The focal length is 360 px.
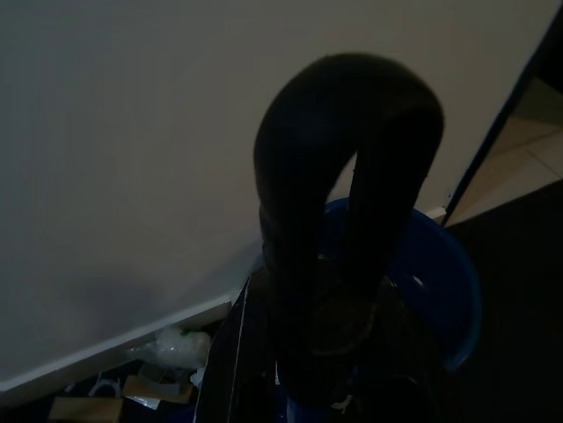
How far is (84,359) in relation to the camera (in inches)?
25.23

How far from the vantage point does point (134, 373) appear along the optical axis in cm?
68.9

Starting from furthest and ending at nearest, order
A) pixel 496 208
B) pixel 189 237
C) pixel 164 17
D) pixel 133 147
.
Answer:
pixel 496 208
pixel 189 237
pixel 133 147
pixel 164 17

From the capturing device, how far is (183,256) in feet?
1.79

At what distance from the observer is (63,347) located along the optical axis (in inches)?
24.07

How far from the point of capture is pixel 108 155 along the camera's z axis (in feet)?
1.24

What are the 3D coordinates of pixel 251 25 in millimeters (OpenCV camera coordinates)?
(-28, -169, 332)

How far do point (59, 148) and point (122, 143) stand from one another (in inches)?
2.29

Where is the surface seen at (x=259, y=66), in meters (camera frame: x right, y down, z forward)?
(-0.022, -0.144, 0.366)

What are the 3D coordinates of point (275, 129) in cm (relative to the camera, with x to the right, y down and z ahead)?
(-0.1, -1.2, 5.4)

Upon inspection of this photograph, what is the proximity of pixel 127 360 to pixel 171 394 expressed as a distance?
113 mm

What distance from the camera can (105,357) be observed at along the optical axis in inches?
25.88

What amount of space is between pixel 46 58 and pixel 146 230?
0.24 meters

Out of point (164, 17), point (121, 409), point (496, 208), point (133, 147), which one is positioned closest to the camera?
point (164, 17)

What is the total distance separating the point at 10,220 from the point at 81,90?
182mm

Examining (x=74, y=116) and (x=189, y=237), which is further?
(x=189, y=237)

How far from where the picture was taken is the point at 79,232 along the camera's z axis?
43.6 centimetres

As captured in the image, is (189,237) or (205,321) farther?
(205,321)

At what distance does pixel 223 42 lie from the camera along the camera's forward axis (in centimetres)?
33.5

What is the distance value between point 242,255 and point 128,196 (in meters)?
0.23

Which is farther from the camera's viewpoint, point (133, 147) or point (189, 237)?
point (189, 237)

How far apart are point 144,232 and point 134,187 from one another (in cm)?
8.3

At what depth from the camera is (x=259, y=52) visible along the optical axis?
35.5 cm
